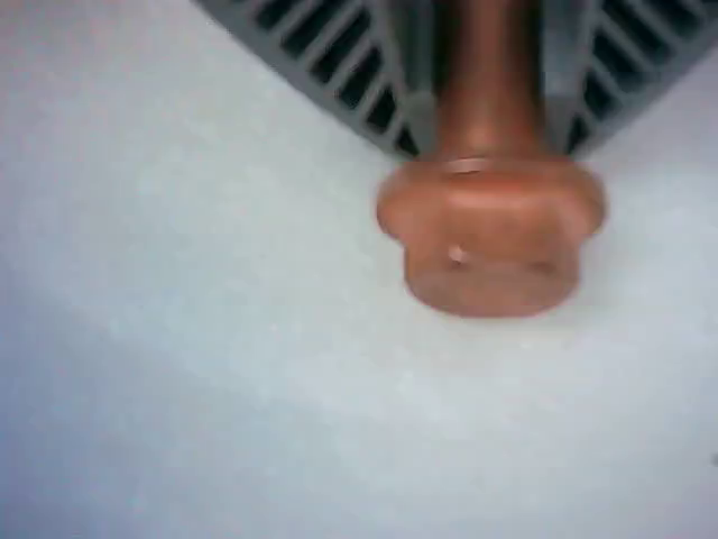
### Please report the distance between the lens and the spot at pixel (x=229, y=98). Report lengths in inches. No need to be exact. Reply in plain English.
The range from the camera to the spot at pixel (x=229, y=98) is 5in.

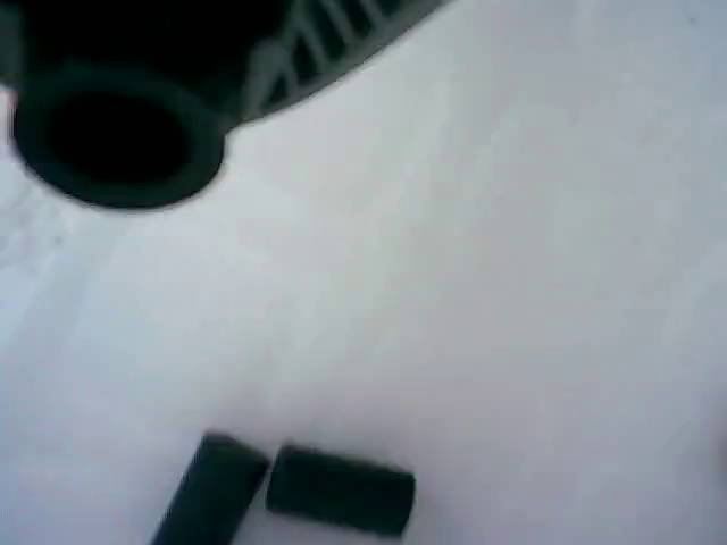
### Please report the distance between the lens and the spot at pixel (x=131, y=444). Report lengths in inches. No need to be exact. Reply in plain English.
The range from the camera to the spot at pixel (x=131, y=444) is 11in.

